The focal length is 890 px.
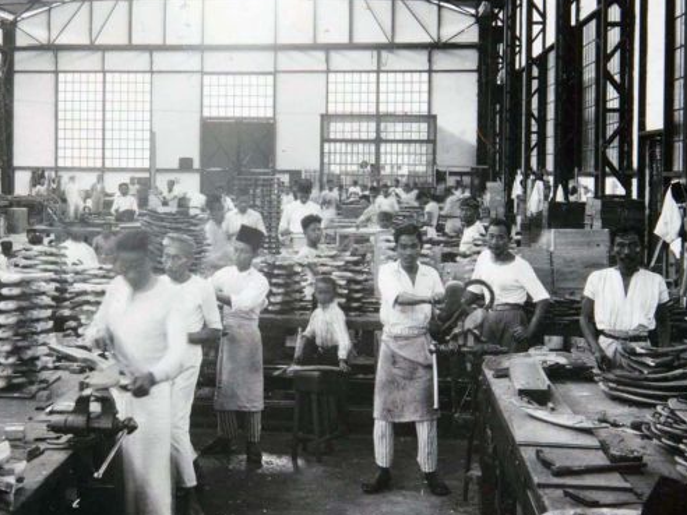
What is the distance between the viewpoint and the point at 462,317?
287 inches

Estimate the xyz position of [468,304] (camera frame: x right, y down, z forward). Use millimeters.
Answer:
(889, 338, 6425)

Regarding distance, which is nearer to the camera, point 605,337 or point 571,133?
point 605,337

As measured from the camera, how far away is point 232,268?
7.29 meters

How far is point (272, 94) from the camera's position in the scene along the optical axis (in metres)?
27.2

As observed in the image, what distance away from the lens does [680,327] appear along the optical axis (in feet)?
25.4

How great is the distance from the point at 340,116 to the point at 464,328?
20315mm

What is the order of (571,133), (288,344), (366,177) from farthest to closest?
(366,177) → (571,133) → (288,344)

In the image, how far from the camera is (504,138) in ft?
68.9

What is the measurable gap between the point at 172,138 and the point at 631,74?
55.8 ft

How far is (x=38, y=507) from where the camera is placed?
358 cm

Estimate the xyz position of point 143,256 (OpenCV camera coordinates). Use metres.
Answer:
(-1.04, -0.01, 4.60)

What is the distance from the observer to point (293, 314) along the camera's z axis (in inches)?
341

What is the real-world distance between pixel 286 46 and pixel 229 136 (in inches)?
126

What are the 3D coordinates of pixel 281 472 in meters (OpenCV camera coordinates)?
(-0.50, 1.71, 7.10)

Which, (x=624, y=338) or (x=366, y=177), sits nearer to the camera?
(x=624, y=338)

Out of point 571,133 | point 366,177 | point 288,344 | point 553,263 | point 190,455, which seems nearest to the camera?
point 190,455

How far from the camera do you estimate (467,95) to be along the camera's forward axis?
88.6ft

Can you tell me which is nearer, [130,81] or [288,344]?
[288,344]

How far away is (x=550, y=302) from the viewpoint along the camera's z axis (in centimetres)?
821

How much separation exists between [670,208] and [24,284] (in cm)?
688

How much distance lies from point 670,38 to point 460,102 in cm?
1569

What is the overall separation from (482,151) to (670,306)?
19.6 meters
